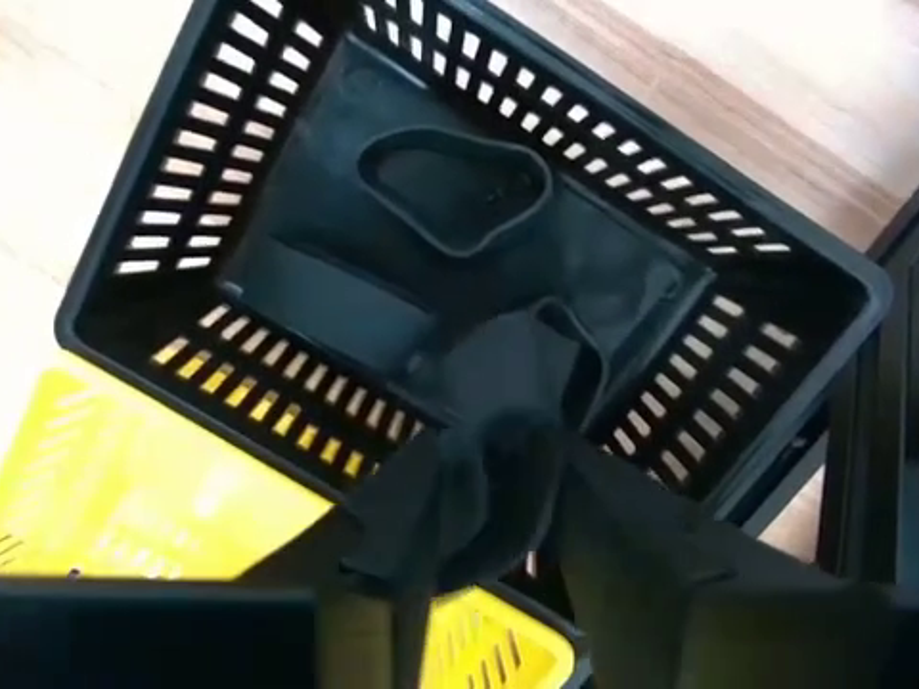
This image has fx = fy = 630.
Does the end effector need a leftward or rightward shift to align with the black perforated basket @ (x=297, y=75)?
left
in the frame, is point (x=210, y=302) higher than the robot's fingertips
yes
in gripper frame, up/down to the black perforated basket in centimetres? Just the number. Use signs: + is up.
+6.5
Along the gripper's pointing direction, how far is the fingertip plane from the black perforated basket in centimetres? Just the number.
8.4
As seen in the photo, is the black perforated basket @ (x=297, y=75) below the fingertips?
no
